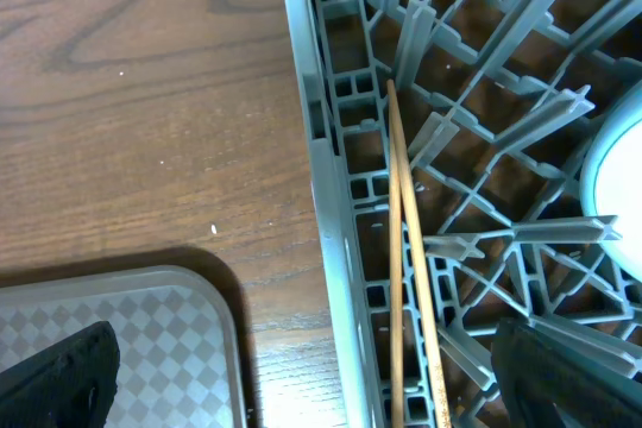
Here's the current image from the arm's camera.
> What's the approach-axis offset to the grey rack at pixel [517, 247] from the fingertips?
125 mm
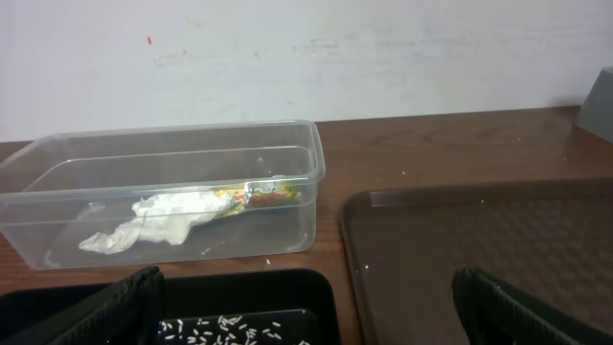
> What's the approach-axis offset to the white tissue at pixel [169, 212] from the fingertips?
160 mm
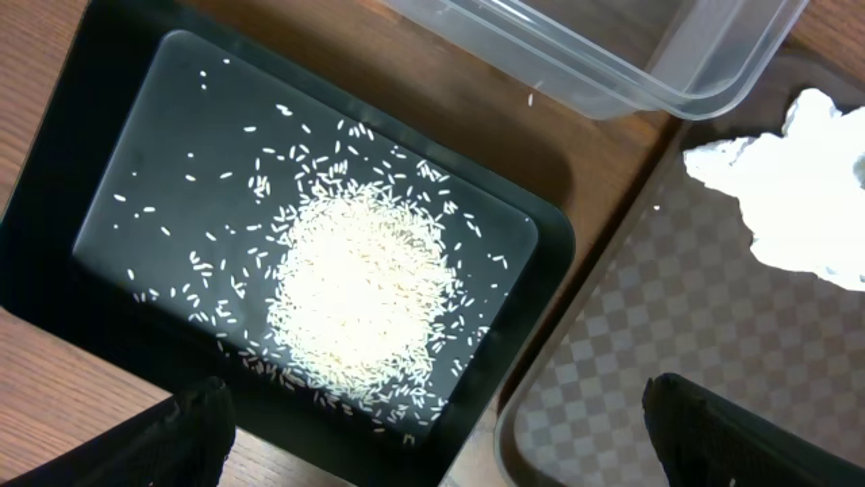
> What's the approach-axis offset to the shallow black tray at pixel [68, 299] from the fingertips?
144 mm
